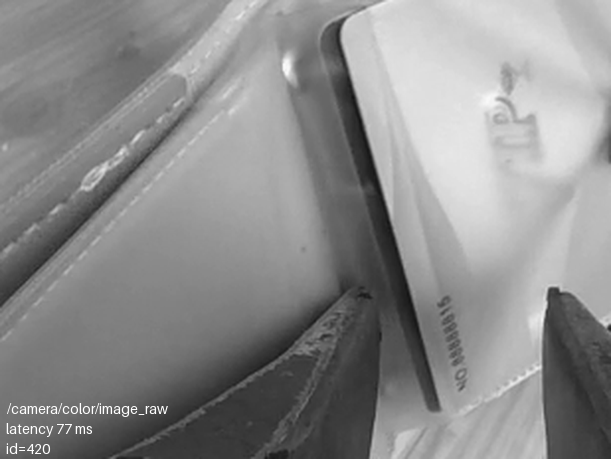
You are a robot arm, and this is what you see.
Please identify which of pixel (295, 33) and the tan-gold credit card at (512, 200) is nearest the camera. Pixel (295, 33)
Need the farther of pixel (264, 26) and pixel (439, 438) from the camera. Pixel (439, 438)
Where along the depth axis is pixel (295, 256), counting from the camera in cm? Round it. About 12 cm
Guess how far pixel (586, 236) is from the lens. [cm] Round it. About 15 cm
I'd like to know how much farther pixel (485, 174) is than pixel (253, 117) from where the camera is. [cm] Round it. About 2 cm
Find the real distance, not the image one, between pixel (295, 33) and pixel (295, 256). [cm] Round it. About 3 cm
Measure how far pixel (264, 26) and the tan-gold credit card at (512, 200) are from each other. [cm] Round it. About 5 cm
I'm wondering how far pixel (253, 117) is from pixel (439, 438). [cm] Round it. About 28 cm
